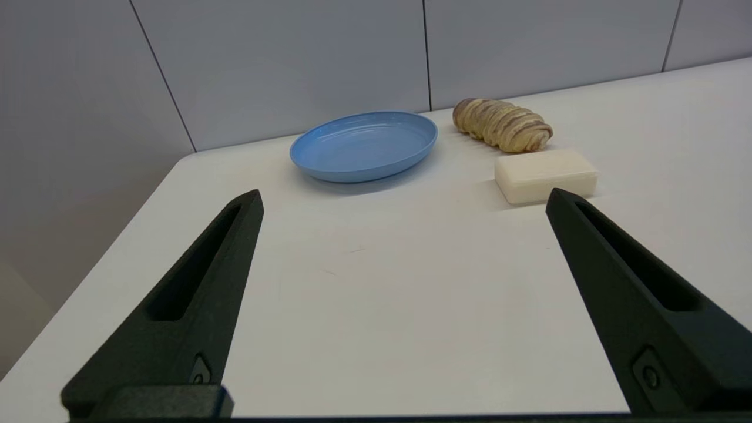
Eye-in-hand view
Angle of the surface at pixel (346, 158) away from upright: 90°
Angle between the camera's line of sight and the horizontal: 33°
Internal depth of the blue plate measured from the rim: 2.3 centimeters
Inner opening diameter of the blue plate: 19.0 centimeters
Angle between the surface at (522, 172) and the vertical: 86°
